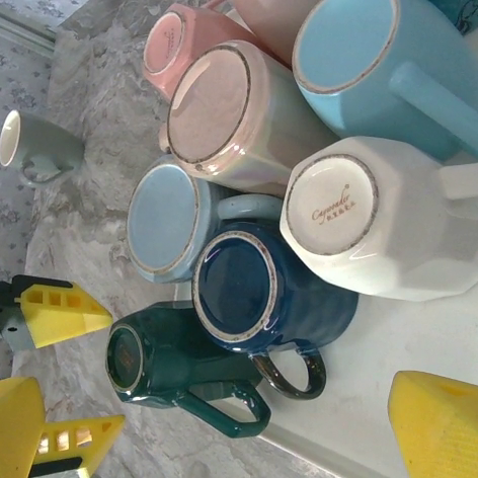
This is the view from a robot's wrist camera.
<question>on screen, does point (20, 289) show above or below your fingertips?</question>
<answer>above</answer>
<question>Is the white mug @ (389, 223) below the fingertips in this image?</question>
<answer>no</answer>
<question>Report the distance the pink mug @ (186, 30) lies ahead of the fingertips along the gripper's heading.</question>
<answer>0.238 m</answer>
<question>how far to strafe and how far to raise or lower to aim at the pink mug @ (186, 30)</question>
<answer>left by 0.017 m, up by 0.089 m</answer>
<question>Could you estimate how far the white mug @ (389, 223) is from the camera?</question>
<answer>0.158 m</answer>
